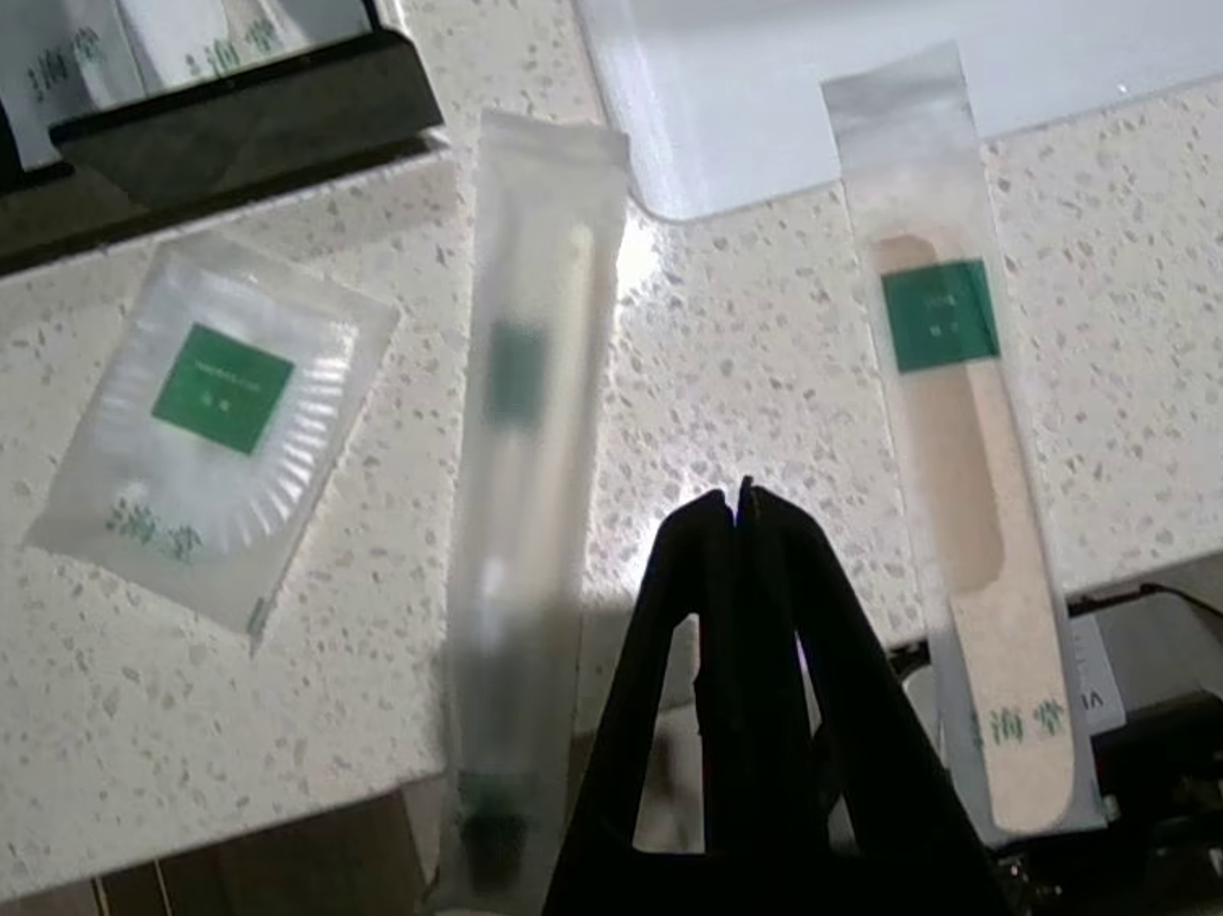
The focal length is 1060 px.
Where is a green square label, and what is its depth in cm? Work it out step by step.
Location: (226, 383)
Endpoints: (172, 368), (272, 410)
Size in the image = √((272 − 172)² + (410 − 368)²) = 108 px
Real size ≈ 2.9 cm
Depth = focal length × real size / size in the image = 1060 × 2.9 / 108 = 28.5 cm
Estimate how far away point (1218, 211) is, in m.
0.296
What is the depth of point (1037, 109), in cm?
29.9
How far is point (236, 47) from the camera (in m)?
0.279
